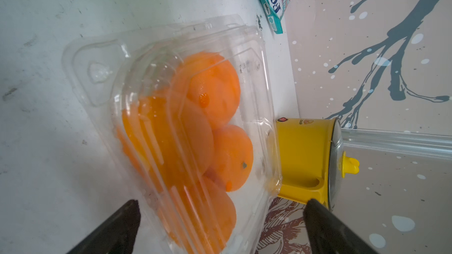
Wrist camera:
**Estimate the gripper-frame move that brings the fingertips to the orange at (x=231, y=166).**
0.8 cm to the right; 3.7 cm down; 7.0 cm forward

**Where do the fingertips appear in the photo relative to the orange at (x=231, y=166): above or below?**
below

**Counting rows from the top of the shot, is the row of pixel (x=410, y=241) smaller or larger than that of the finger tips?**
larger

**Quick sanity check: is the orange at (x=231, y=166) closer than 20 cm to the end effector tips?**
yes

